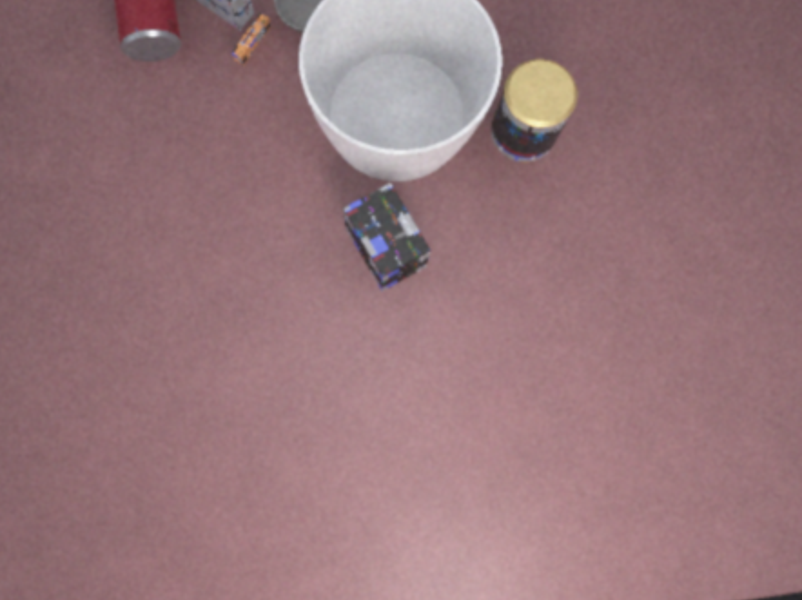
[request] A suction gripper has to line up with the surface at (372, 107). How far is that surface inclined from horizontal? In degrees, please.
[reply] 0
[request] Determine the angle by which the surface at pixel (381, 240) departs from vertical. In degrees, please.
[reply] 90
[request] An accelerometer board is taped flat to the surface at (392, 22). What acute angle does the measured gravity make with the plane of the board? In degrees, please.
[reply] 10
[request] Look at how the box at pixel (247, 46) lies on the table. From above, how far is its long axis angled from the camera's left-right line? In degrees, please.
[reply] 59
